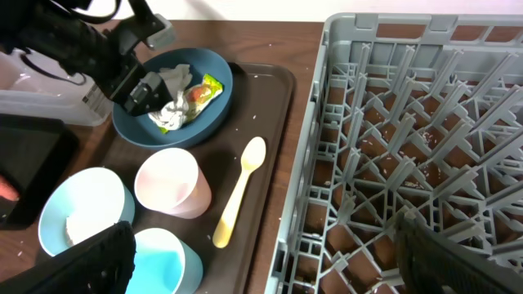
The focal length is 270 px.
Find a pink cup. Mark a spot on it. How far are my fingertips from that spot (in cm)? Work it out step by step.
Where the fingertips would meet: at (258, 243), depth ≈ 9.5 cm
Pink cup: at (172, 186), depth ≈ 34.5 cm
Forward = object depth - fingertip depth = 34.5 - 9.5 = 25.0 cm
Right of the fingertips ≈ -11.3 cm
Down from the fingertips ≈ 1.9 cm
Straight-line distance = sqrt(forward^2 + right^2 + down^2) = sqrt(25.0^2 + (-11.3)^2 + 1.9^2) = 27.5 cm
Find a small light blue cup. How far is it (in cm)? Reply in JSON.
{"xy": [167, 273], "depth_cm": 32.8}
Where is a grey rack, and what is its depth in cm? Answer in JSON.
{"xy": [454, 138], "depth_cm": 29.5}
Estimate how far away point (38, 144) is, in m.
0.48
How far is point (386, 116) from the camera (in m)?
0.38
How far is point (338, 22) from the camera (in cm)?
37.4
